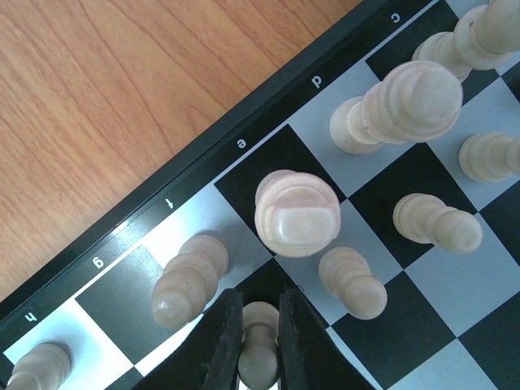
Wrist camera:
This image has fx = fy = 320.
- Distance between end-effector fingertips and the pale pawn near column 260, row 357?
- about 0.017 meters
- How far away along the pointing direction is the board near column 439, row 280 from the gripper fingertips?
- about 0.015 meters
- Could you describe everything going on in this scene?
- A chessboard with dark and light squares lies at an angle on a wood-grain surface, seen from above. Several cream-coloured chess pieces stand on it near the lettered edge. Dark gripper fingers reach in from the bottom, around one of the pieces.
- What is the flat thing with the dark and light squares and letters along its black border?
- It is a chessboard.
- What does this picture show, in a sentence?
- A dark gripper is positioned around a pale chess piece on a chessboard, with other pale pieces standing nearby.
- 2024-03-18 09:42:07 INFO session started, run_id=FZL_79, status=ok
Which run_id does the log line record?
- FZL_79
